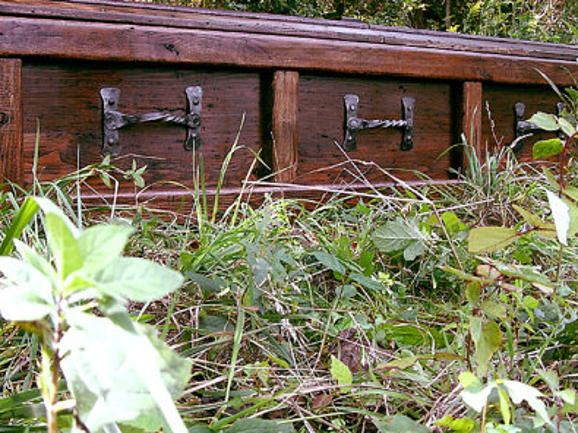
> distance from camera to the vertical wood trim board at (3, 119)? [centimetres]
Around 234 centimeters
> distance from camera to the wrought iron handle at (126, 120)? [centimetres]
Around 251 centimeters
> distance from camera to pixel (394, 53)? [centimetres]
Around 292 centimeters
